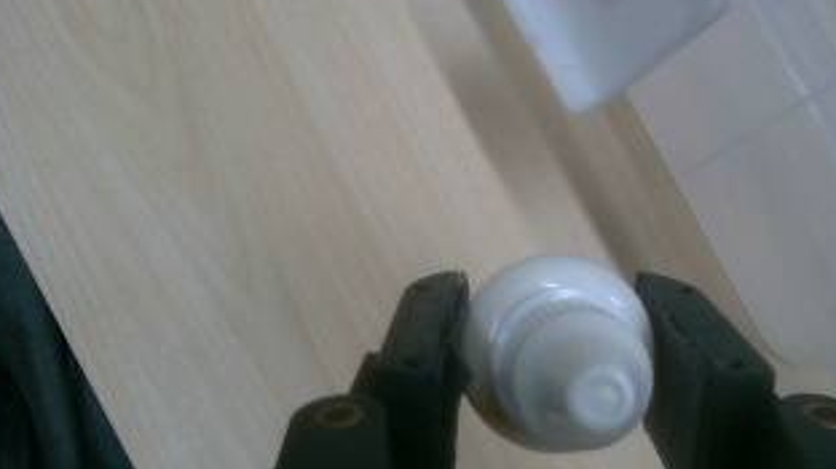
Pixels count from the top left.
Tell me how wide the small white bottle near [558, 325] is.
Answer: 2.7 cm
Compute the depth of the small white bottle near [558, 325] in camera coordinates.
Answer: 7.8 cm
